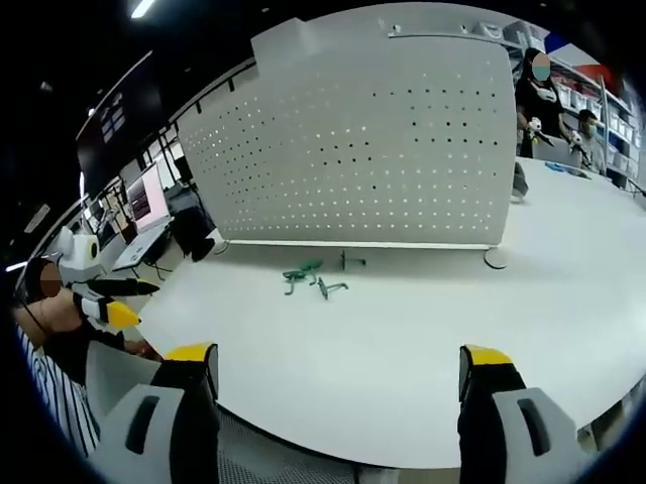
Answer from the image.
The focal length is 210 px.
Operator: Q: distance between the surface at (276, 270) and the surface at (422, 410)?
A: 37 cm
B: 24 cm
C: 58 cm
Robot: A
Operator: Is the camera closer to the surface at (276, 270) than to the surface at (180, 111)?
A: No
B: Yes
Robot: B
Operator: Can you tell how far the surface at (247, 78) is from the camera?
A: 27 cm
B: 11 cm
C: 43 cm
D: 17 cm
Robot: A
